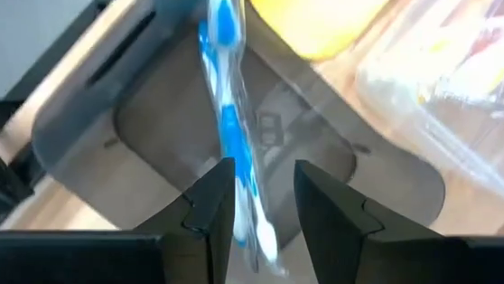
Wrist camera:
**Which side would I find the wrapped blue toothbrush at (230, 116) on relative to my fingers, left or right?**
left

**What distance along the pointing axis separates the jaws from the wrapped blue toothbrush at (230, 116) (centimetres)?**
7.2 cm

